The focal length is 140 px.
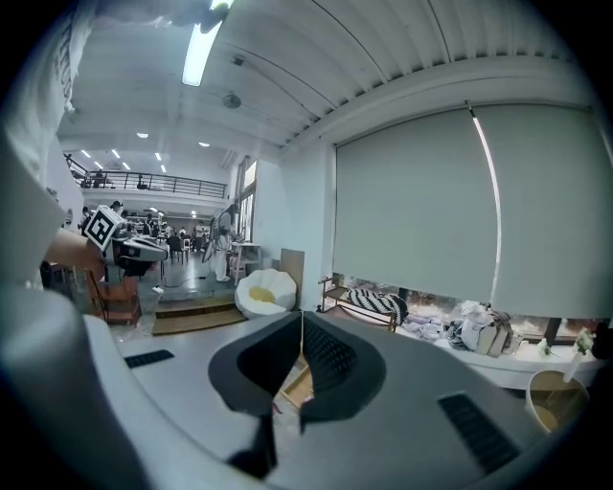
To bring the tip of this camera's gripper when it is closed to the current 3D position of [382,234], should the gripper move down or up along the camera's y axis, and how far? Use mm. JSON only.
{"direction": "up", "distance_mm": 146}

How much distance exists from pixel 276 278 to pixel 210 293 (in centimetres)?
109.6

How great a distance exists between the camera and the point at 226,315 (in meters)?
1.716

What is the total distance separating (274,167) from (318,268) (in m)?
2.291

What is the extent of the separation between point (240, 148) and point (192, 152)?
5.105 metres

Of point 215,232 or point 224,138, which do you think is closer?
point 224,138

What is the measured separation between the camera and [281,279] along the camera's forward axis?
7.130 ft

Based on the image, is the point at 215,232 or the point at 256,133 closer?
the point at 256,133

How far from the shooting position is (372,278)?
1.492 metres

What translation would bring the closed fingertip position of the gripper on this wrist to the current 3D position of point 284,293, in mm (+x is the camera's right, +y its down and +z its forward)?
(-263, 652, 1881)

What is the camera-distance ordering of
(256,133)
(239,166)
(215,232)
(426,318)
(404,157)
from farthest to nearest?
(239,166) → (215,232) → (256,133) → (404,157) → (426,318)

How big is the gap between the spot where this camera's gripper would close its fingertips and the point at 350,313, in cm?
154.0

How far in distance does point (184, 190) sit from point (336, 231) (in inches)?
261.42

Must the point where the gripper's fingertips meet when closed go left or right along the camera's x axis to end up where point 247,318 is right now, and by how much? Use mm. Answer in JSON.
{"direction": "left", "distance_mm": 729}

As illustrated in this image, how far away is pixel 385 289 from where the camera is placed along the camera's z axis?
4.802 ft

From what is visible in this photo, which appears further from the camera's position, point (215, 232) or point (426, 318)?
point (215, 232)

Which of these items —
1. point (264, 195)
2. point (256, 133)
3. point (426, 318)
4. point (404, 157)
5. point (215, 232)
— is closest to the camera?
point (426, 318)

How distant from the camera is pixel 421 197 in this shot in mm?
1094

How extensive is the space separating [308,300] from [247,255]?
137.1cm

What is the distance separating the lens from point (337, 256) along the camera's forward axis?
1.871 m

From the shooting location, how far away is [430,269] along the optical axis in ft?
3.423

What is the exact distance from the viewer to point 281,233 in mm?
2554

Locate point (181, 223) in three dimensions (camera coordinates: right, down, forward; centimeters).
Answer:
(-485.2, -80.9, 471.6)

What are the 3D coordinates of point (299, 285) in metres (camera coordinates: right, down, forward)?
(-0.069, 0.629, 2.121)

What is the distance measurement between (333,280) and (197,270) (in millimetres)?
3184

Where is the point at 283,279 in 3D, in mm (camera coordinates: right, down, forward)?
(-320, 554, 2165)

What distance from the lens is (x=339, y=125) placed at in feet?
5.075
